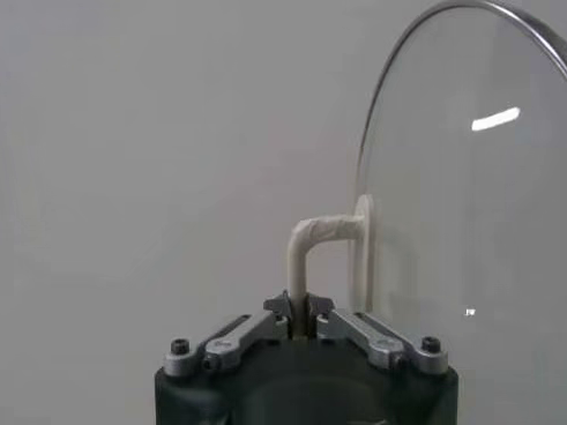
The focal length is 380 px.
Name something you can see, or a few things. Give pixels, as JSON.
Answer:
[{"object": "cover", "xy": [457, 173]}, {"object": "handle", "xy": [320, 238]}]

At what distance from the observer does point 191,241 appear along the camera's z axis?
0.59 metres

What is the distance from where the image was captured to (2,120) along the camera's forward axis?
70.0 cm

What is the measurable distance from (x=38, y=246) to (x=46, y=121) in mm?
227

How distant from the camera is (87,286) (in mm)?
606

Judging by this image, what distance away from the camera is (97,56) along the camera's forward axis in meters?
0.68

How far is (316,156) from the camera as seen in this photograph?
22.12 inches

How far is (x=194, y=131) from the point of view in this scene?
62.2 cm

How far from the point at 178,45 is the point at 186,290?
1.368ft

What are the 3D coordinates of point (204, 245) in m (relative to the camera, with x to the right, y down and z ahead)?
(-0.121, 0.051, 0.584)

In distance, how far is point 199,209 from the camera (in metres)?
0.60

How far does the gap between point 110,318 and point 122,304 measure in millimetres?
32

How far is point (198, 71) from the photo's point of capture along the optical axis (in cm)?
63.9

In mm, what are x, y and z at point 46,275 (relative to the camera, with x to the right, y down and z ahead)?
(-400, 106, 627)

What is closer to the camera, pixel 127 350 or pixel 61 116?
pixel 127 350

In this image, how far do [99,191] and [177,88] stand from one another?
0.22 meters
